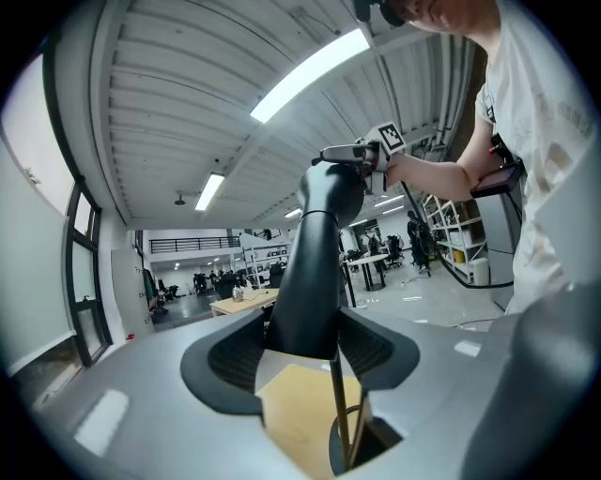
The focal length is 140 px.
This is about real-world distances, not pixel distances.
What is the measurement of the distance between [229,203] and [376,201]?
16.376 feet

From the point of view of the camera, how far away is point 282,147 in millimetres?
1969

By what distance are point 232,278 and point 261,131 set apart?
7.924 ft

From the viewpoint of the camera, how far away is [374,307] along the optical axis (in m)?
2.347

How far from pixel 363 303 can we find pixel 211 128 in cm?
385.1

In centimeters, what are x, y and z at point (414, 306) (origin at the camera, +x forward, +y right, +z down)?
(185.3, 193.2, 112.1)

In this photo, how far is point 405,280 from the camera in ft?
10.112

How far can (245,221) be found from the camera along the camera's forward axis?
446.6 cm

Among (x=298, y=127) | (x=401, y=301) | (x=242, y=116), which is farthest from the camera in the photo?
(x=401, y=301)

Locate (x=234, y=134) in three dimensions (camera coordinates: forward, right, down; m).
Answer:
(1.502, -0.854, -1.383)

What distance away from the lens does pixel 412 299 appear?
2.079 metres

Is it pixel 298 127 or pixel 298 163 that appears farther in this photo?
pixel 298 163

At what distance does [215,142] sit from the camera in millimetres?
1507

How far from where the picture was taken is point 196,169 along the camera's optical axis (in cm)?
184.3

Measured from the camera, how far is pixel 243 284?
159.48 inches

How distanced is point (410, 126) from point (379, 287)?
3577 millimetres

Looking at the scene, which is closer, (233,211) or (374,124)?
(374,124)
